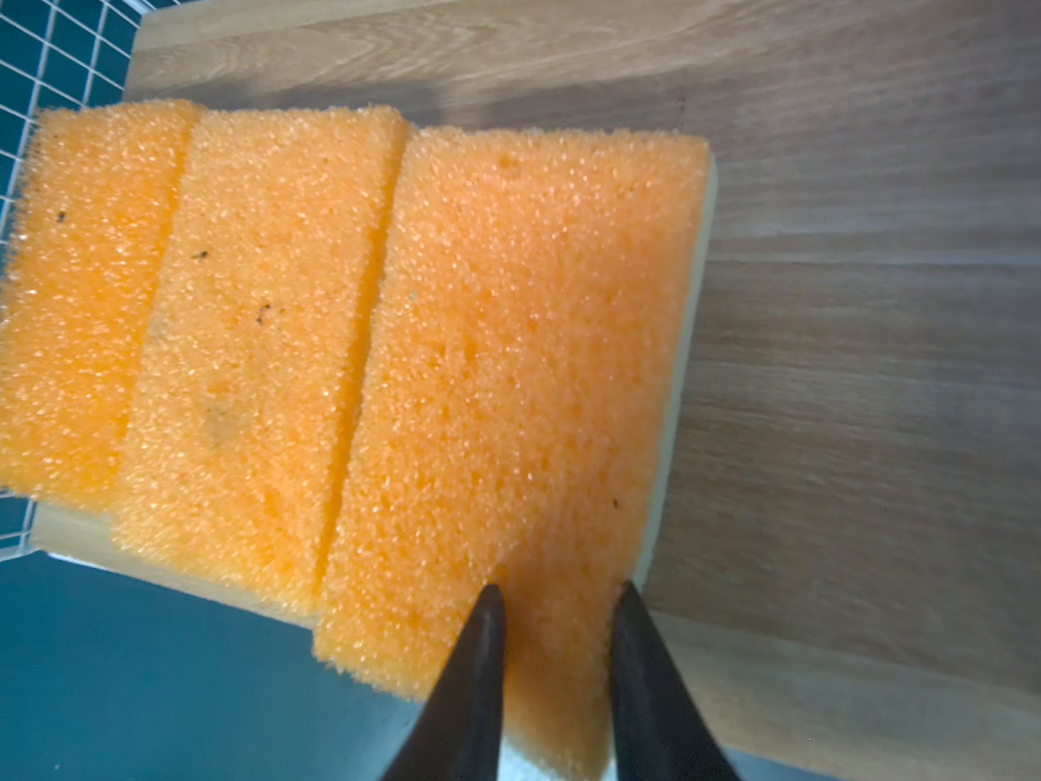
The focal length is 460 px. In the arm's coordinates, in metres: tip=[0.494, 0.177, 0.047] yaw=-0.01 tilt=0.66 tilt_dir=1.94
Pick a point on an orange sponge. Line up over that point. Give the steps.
Orange sponge: at (533, 330)
Where the gripper would land: (547, 614)
Gap right in the picture ≈ -0.002 m
Gap up in the picture ≈ 0.055 m
Picture right, in the arm's axes = (cos(yaw), sin(yaw)) = (cos(-0.01), sin(-0.01)) = (1.000, -0.010)
Picture up, in the arm's axes = (-sin(yaw), cos(yaw)) = (0.010, 1.000)
Move = gap right * picture right + gap up * picture up = -0.002 * (1.000, -0.010) + 0.055 * (0.010, 1.000) = (-0.001, 0.055) m
New position = tip + move = (0.494, 0.177) + (-0.001, 0.055) = (0.493, 0.232) m
Distance to move = sqrt((-0.001)^2 + 0.055^2) = 0.055 m
Lined up already (within 0.02 m)? 0.055 >= 0.02, so no
